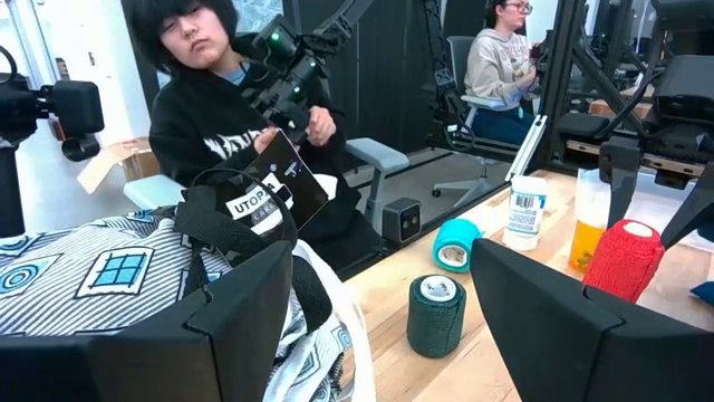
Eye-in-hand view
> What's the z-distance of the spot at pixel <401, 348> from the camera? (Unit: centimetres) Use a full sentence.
The camera is separated from the spot at pixel <401, 348> by 30.7 cm.
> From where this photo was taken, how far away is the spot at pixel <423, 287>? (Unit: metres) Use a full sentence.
From the lens, the spot at pixel <423, 287> is about 0.296 m away.
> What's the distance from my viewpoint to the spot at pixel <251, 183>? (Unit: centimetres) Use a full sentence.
Along the camera's viewing axis, the spot at pixel <251, 183> is 18.8 cm out.
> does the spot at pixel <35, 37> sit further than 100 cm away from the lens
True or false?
True.
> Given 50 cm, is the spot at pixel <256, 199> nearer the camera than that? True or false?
True.
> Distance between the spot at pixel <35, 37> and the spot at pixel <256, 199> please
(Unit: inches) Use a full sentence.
A string stretched from the spot at pixel <35, 37> to the spot at pixel <256, 199> would measure 99.9 in.
